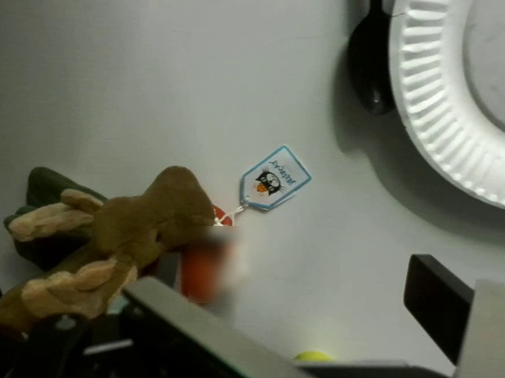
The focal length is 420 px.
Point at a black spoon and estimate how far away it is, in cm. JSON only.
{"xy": [369, 63], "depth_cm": 25.6}
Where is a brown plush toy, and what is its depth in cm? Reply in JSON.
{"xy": [132, 224], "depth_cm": 24.4}
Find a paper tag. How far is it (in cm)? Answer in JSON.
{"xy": [274, 179], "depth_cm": 31.2}
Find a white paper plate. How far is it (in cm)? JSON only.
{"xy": [427, 86], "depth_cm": 25.5}
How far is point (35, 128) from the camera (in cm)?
34.4
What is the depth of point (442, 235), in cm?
30.5
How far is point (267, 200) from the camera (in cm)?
32.0
